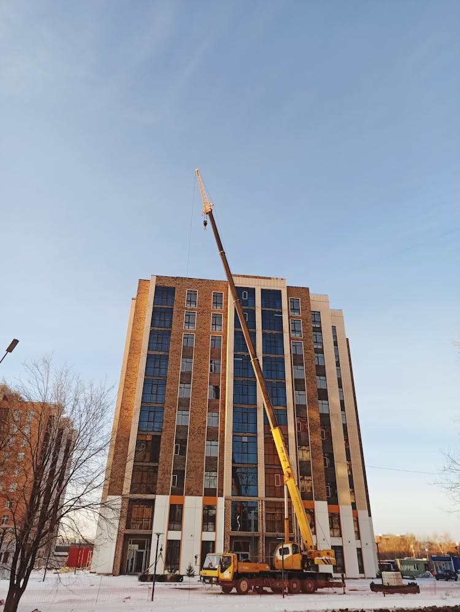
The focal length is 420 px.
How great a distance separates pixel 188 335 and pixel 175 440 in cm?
1430

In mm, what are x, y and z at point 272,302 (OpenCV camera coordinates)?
(6368, -550, 62594)

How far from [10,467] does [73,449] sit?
37.7ft

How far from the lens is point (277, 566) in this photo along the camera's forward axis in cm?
3038

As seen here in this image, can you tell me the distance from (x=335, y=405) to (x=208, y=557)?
31.5 meters

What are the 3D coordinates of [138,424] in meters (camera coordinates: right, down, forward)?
(-11.45, 14.86, 52.34)

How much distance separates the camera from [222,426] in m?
53.7

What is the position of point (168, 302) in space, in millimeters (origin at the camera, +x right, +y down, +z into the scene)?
(-8978, -536, 61031)

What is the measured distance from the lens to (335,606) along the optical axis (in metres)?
22.0

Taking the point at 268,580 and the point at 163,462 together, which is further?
the point at 163,462

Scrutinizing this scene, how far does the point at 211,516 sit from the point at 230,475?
4.82 meters

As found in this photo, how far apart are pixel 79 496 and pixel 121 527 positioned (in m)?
35.4

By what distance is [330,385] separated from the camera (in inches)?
2329

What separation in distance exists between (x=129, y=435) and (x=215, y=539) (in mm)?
15735

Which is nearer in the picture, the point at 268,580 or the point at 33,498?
the point at 33,498

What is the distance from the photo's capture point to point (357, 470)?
5650 cm

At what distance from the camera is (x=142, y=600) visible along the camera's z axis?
2420 cm

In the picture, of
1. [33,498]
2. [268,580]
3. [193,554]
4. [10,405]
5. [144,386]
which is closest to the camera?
[33,498]

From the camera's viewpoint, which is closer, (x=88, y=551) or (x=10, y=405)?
(x=10, y=405)

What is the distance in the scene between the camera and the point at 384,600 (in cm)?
2536

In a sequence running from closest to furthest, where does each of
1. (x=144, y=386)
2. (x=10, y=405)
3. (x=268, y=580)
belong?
(x=10, y=405) → (x=268, y=580) → (x=144, y=386)

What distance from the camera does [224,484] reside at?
49750mm

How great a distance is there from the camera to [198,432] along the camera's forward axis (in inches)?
2061
